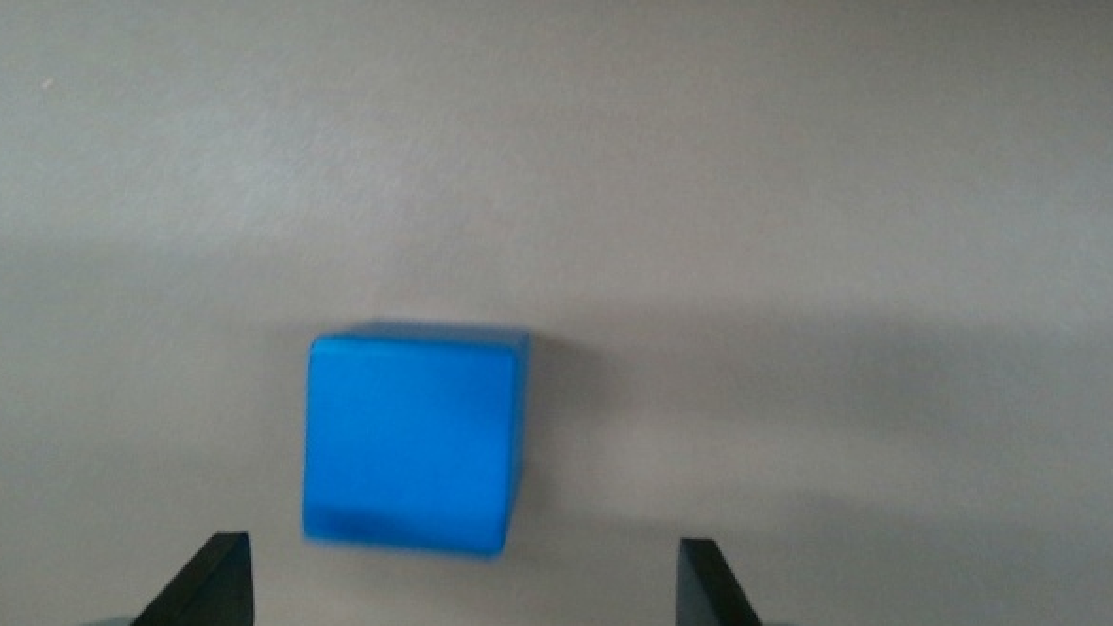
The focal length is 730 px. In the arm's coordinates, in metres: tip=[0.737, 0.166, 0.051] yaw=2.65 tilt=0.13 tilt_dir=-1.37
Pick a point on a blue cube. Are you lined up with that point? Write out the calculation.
Blue cube: at (416, 439)
Spot straight below the gripper: (477, 543)
Offset right in the picture ≈ -0.014 m
Offset up in the picture ≈ 0.024 m
Picture right, in the arm's axes = (cos(yaw), sin(yaw)) = (cos(2.65), sin(2.65)) = (-0.882, 0.472)
Picture up, in the arm's axes = (-sin(yaw), cos(yaw)) = (-0.472, -0.882)
Move = offset right × picture right + offset up × picture up = -0.014 × (-0.882, 0.472) + 0.024 × (-0.472, -0.882) = (0.001, -0.028) m
Target = tip + move = (0.737, 0.166) + (0.001, -0.028) = (0.738, 0.138) m
Length of the move = √(0.001² + (-0.028)²) = 0.028 m
Lined up (within 0.02 m)? 0.028 ≥ 0.02, so no
